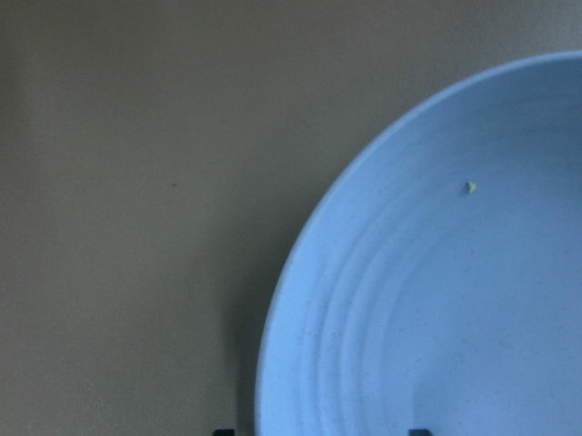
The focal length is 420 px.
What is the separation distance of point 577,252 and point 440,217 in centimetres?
5.7

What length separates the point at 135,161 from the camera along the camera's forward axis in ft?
0.53

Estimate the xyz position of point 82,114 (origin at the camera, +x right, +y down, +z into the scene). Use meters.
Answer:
(-0.080, -0.040, 0.161)

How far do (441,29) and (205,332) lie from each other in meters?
0.15

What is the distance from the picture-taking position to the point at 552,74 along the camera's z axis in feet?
0.47

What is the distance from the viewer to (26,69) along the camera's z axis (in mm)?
160

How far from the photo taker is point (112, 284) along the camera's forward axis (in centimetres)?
16.1

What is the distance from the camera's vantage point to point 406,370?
0.16 metres

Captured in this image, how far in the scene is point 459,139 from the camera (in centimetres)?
15.2

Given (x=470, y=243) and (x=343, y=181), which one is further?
(x=470, y=243)

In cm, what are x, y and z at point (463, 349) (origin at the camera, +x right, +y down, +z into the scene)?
(6.6, 5.0, 16.1)

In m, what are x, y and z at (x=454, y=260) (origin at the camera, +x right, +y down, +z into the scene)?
(0.062, 0.016, 0.162)

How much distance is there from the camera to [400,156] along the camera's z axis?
146 millimetres

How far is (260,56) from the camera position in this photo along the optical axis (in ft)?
0.54

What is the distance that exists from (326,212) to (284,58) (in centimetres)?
6.8

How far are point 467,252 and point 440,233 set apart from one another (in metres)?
0.01

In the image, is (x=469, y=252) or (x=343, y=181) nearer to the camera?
(x=343, y=181)

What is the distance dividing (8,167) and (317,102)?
0.396 feet

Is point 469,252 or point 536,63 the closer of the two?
point 536,63

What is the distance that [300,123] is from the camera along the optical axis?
0.541 feet
